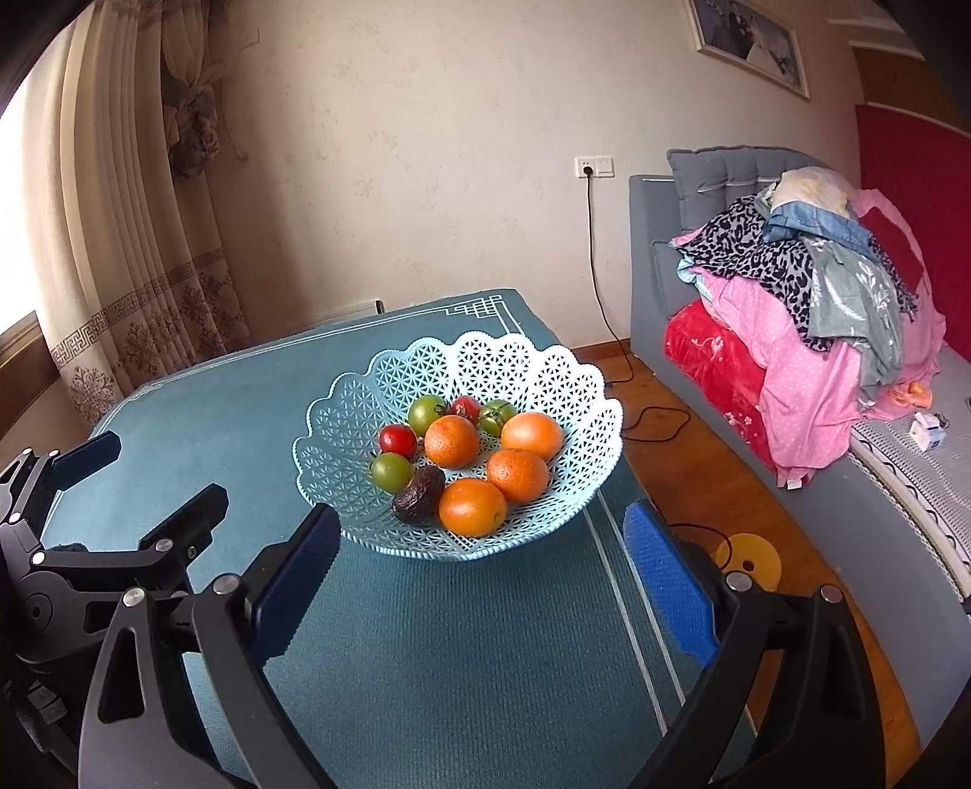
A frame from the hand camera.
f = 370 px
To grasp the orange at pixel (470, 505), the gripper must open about four centimetres.
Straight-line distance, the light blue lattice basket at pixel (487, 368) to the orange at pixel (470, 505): fifteen centimetres.
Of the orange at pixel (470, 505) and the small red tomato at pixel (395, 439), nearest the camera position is the orange.
